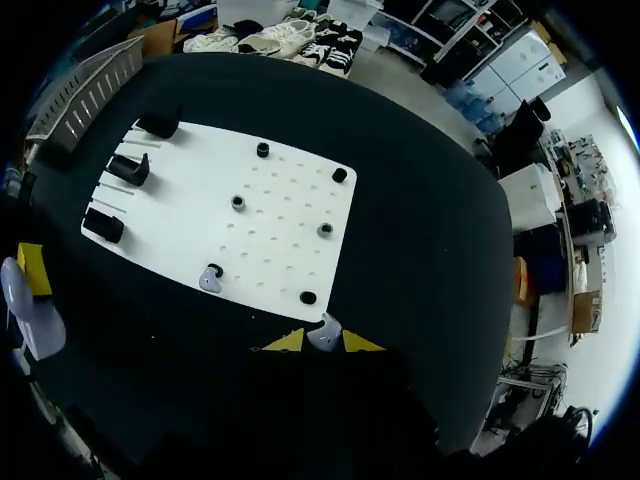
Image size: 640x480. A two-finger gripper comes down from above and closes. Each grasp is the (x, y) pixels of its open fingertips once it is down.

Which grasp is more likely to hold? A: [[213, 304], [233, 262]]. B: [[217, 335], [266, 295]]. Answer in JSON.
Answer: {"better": "A", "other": "misses"}

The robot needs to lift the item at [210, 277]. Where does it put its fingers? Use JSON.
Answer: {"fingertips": [[199, 311], [231, 245]]}

